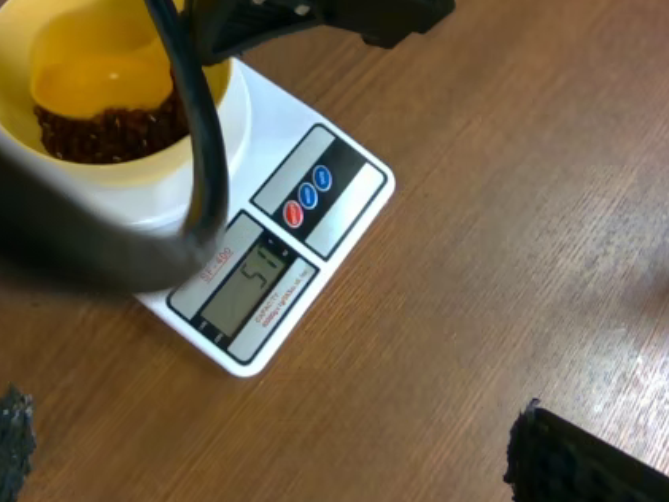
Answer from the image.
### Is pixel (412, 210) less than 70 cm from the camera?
Yep.

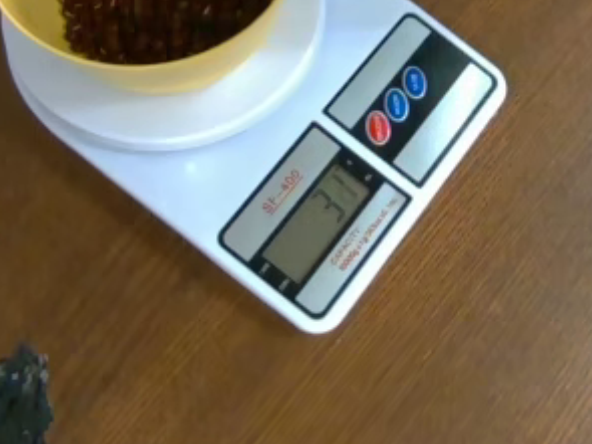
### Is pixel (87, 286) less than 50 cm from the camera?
Yep.

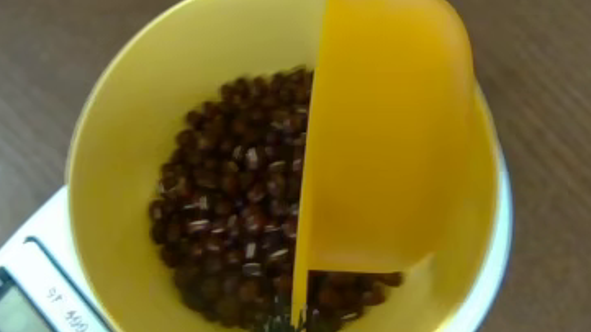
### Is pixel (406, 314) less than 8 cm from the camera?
Nope.

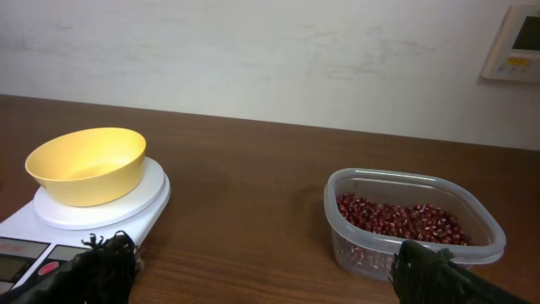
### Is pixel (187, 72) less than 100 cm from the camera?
Yep.

